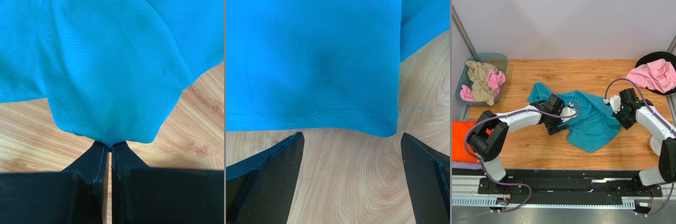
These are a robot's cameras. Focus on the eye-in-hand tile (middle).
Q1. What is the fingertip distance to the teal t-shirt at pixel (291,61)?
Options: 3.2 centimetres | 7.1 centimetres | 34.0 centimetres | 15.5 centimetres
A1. 7.1 centimetres

